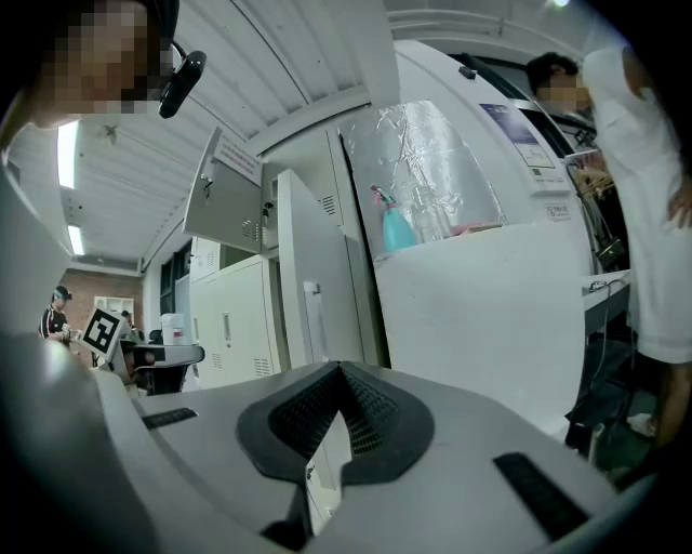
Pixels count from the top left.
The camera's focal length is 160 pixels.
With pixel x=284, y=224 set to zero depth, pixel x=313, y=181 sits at 30 centimeters.
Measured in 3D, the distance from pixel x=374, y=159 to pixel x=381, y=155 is 3 centimeters.
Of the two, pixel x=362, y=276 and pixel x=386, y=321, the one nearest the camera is pixel x=386, y=321.
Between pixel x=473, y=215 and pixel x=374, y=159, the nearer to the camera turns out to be pixel x=473, y=215.
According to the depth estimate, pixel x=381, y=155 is 49 centimeters from the camera.
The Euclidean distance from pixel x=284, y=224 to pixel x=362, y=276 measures 25 centimeters.
